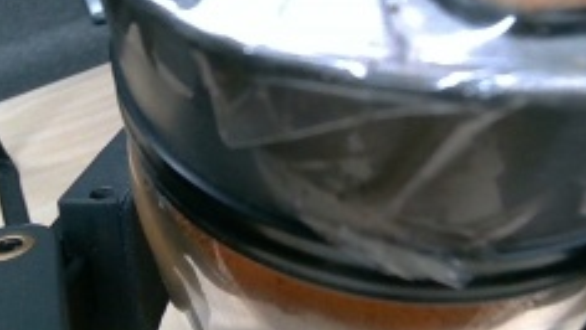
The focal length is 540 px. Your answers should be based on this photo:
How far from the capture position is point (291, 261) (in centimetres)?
6.0

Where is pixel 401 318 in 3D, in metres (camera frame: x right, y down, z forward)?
(0.012, 0.017, 0.061)

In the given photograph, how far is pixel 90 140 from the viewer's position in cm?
36.8

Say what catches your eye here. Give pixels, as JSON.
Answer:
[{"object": "jar", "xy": [428, 102]}]

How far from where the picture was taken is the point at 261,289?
0.212ft

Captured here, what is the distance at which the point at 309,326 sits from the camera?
0.066 metres

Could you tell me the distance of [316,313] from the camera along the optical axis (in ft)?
0.208

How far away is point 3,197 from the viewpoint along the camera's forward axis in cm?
33.6

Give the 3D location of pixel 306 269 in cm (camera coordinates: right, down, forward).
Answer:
(0.2, 1.1, 6.0)

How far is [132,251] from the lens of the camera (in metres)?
0.079

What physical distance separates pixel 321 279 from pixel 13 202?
1.057ft

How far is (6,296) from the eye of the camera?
0.206 feet
